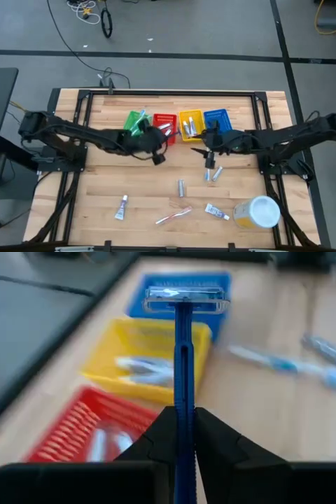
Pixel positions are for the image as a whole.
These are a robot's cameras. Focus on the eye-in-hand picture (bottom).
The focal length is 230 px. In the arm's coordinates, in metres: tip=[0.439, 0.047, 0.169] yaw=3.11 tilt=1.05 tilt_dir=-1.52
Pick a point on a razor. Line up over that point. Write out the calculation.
Razor: pixel (183, 357)
Going straight down, the gripper lands at: (186, 419)
Offset right in the image ≈ 0.002 m
Offset up in the image ≈ 0.020 m
Image right, in the arm's axes = (cos(yaw), sin(yaw)) = (cos(3.11), sin(3.11)) = (-1.000, 0.032)
Image up, in the arm's axes = (-sin(yaw), cos(yaw)) = (-0.032, -1.000)
Move = offset right × image right + offset up × image up = 0.002 × (-1.000, 0.032) + 0.020 × (-0.032, -1.000) = (-0.003, -0.020) m
Target = tip + move = (0.439, 0.047) + (-0.003, -0.020) = (0.436, 0.027) m
Distance to move = √((-0.003)² + (-0.020)²) = 0.02022 m
Lined up to begin with (within 0.02 m)? 0.02022 ≥ 0.02, so no
